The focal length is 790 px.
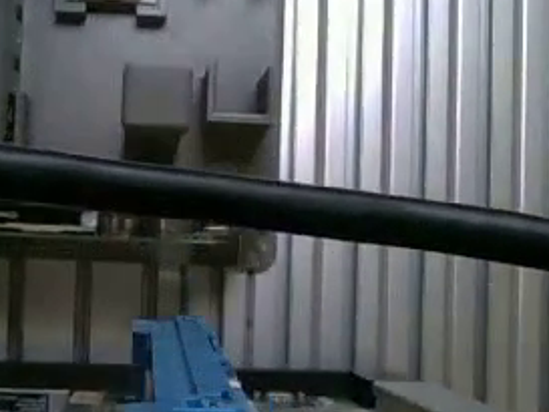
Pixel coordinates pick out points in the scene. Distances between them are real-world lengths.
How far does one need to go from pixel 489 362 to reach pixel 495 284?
47 millimetres

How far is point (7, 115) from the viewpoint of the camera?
431 mm

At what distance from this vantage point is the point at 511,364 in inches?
19.61

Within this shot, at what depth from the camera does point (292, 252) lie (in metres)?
0.481

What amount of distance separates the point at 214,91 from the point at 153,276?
114mm

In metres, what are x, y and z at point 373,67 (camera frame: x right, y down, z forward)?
(0.057, -0.083, 0.499)

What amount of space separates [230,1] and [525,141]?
0.198 m

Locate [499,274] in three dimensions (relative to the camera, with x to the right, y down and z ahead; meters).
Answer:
(0.133, 0.042, 0.502)

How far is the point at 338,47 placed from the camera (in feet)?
1.628

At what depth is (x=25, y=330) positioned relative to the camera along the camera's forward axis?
1.465ft

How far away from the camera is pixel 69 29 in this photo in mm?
456

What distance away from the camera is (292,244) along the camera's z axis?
48.1cm

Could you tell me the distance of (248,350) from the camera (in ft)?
1.542

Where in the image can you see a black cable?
(141, 187)

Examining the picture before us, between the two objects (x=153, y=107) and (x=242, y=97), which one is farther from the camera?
(x=242, y=97)

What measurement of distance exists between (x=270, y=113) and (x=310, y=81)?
0.037 metres

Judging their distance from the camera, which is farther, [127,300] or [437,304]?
[437,304]

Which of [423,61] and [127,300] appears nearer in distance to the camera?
[127,300]
